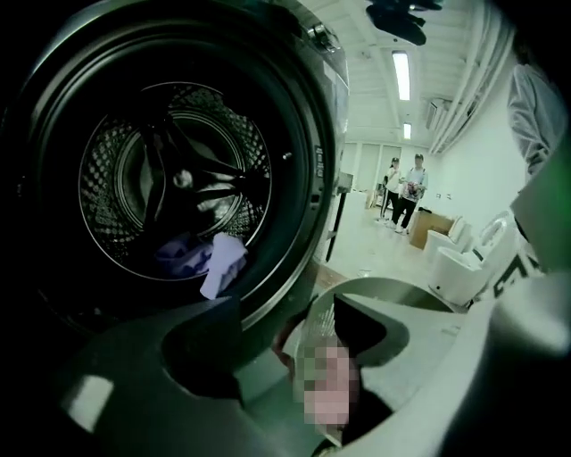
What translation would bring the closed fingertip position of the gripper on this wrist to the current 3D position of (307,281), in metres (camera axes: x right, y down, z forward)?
(0.047, 0.079, 0.231)

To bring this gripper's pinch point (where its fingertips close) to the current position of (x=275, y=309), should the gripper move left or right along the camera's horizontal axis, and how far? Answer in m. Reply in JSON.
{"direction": "left", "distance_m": 0.033}

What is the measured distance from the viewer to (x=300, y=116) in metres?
0.158

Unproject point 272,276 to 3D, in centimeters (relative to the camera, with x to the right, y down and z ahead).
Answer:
(-2.7, 8.5, 24.9)

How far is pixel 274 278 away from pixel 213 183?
47.9cm

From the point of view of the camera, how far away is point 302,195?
223mm

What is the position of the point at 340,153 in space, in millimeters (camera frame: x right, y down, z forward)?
(107, -156, 235)

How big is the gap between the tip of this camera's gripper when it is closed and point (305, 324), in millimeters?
139

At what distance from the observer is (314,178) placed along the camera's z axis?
223 millimetres

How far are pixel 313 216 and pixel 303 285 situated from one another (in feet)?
0.600

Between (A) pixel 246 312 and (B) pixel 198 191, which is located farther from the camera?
(B) pixel 198 191

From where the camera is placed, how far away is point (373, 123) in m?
2.913

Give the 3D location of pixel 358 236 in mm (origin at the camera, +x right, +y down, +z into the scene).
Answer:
(1110, 70, 1948)

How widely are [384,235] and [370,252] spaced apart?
880mm

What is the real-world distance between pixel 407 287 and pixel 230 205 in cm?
69.0

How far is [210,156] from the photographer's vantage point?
43.7 cm

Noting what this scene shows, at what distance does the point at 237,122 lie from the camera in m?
0.373

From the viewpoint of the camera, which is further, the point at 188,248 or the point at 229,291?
the point at 188,248

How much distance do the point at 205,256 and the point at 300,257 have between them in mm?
208

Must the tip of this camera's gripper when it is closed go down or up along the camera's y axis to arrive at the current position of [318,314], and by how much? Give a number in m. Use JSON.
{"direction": "down", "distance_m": 0.111}

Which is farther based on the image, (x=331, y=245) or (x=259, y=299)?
(x=331, y=245)

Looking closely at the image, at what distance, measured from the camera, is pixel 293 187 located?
21.3 centimetres

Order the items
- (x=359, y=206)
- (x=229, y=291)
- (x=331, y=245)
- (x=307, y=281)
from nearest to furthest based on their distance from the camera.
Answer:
1. (x=229, y=291)
2. (x=307, y=281)
3. (x=331, y=245)
4. (x=359, y=206)

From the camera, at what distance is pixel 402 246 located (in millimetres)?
1728

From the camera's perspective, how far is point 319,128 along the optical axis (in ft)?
0.596

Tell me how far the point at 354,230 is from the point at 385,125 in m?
3.545

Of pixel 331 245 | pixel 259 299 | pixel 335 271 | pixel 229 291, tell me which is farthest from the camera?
pixel 331 245
